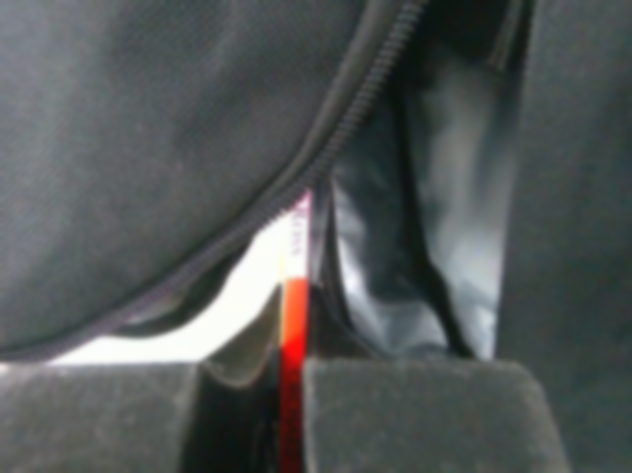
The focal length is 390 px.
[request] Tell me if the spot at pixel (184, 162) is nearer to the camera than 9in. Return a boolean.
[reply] true
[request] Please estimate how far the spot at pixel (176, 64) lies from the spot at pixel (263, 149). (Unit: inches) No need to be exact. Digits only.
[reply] 1
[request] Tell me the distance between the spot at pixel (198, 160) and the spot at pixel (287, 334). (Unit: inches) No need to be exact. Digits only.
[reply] 2
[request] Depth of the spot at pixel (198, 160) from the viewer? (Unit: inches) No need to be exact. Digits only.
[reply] 4
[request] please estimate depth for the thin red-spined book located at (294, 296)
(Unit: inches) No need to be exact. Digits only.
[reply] 4
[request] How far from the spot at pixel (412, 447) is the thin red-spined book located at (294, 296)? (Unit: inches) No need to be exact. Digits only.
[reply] 3
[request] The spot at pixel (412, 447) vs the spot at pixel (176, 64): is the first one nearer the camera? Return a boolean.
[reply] true
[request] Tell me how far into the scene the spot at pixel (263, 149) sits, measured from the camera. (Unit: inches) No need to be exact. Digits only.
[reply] 4
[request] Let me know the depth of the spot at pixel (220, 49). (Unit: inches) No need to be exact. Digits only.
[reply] 3
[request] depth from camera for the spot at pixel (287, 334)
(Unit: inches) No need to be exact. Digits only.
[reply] 4
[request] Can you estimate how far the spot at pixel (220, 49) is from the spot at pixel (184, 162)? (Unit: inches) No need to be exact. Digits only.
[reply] 1
